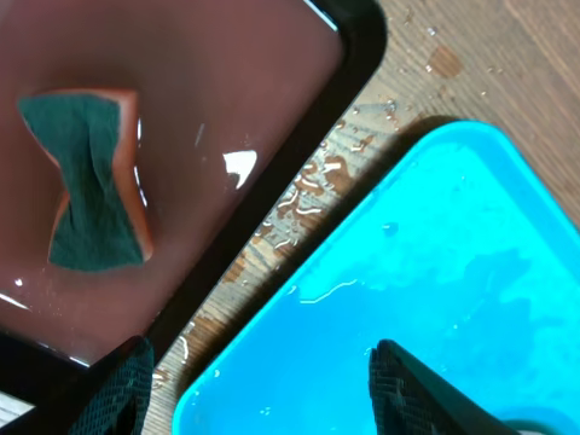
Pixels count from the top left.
What distance separates the point at (483, 396) from the camera?
(A) 628 mm
(B) 338 mm
(C) 1167 mm
(D) 2169 mm
=> B
How far off is the green-and-orange sponge located at (93, 181) from whoever took this picture?
(A) 51 mm
(B) 363 mm
(C) 98 mm
(D) 188 mm
=> D
Depth-wise, how much farther is the point at (500, 296) than the point at (122, 398)?
(A) 980 mm
(B) 485 mm
(C) 240 mm
(D) 119 mm
=> C
Does the point at (468, 341) or the point at (87, 410) sit farther from the camera?
(A) the point at (468, 341)
(B) the point at (87, 410)
=> A
